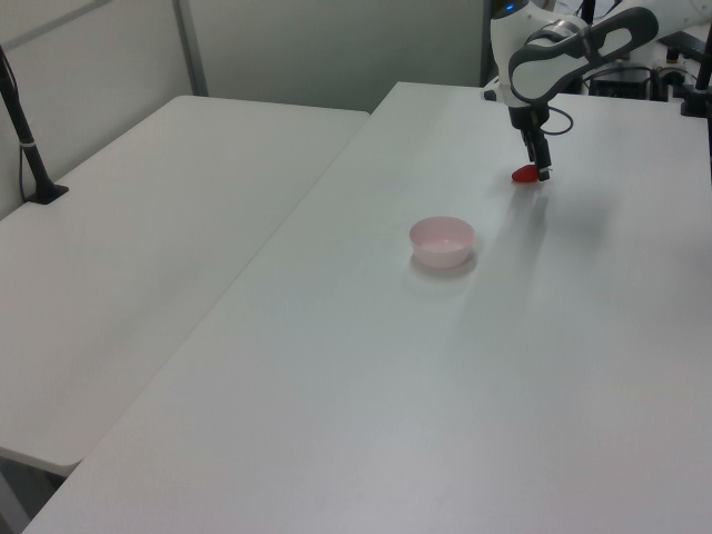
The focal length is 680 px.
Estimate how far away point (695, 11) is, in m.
0.98
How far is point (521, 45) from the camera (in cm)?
121.1
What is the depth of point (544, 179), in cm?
137.9
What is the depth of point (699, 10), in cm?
97.4
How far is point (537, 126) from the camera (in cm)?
131.9
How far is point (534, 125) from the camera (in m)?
1.32
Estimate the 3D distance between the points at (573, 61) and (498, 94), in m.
0.24
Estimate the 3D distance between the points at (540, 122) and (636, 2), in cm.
33.9
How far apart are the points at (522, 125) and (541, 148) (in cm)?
5.9
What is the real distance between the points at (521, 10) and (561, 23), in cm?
7.3
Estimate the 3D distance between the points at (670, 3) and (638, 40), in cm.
6.3
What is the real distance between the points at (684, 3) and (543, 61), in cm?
21.7
